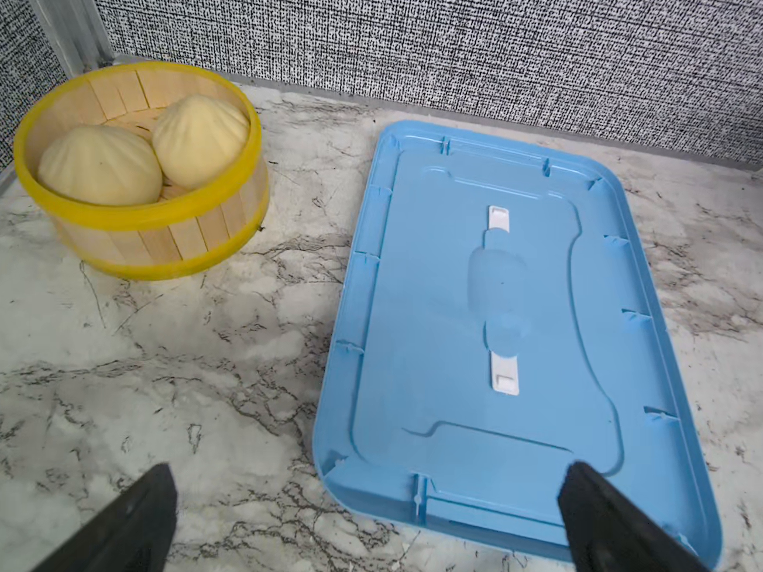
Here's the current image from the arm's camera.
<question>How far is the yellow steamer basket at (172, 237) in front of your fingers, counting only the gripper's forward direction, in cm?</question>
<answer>18.5 centimeters</answer>
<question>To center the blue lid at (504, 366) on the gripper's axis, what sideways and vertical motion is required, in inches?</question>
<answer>right by 3.9 inches; down by 3.9 inches</answer>
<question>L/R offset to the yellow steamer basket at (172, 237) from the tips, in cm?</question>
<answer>left by 12.9 centimeters</answer>
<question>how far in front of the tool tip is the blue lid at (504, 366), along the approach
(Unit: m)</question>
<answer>0.155 meters</answer>
